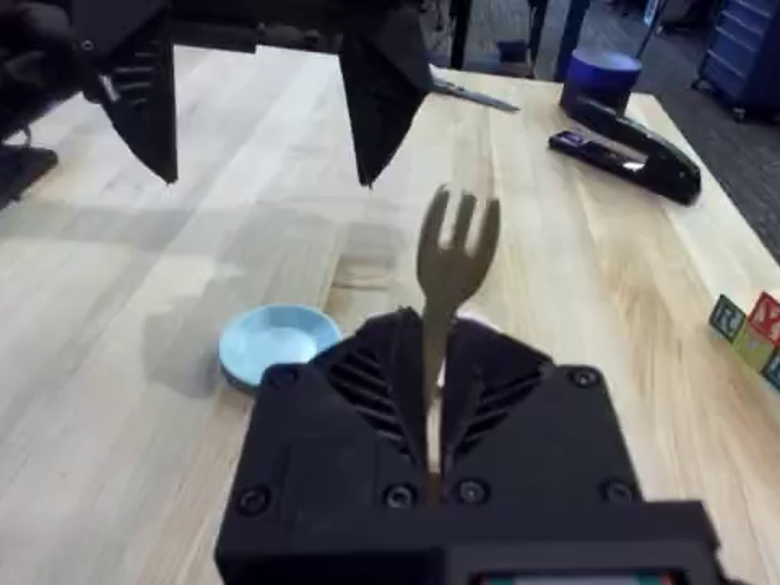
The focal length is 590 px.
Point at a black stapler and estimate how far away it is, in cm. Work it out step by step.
Location: (636, 155)
Edges: (620, 176), (641, 126)
Apparent size = sqrt((641 - 620)^2 + (176 - 126)^2) = 54 px
True size ≈ 5.8 cm
Depth = focal length * true size / apparent size = 590 * 5.8 / 54 = 63.4 cm
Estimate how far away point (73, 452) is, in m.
0.322
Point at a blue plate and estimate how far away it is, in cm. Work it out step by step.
Location: (278, 333)
Edges: (221, 363), (324, 315)
Apparent size = sqrt((324 - 221)^2 + (363 - 315)^2) = 114 px
True size ≈ 7.7 cm
Depth = focal length * true size / apparent size = 590 * 7.7 / 114 = 39.9 cm
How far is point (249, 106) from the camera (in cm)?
73.1
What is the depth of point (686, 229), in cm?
60.1
